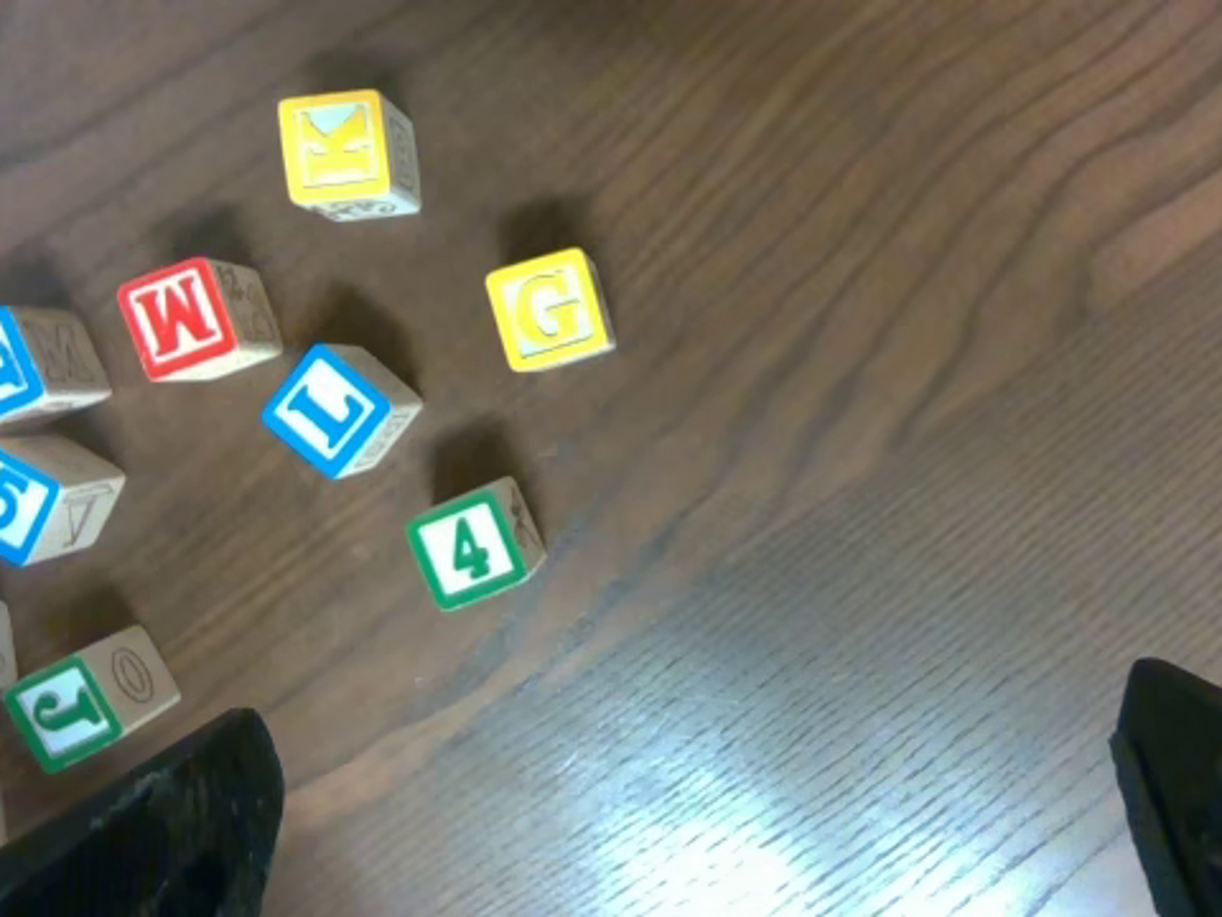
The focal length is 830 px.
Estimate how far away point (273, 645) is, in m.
0.29
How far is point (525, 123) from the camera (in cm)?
26.9
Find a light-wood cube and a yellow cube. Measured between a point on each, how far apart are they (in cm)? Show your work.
Light-wood cube: at (472, 538), depth ≈ 25.0 cm
Yellow cube: at (540, 291), depth ≈ 24.3 cm
Offset in the image plane ≈ 7.7 cm
Depth offset = 25.0 - 24.3 = 0.7 cm
Total distance = sqrt(offset in the image plane^2 + depth offset^2) = sqrt(7.7^2 + 0.7^2) = 7.7 cm
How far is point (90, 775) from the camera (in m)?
0.29
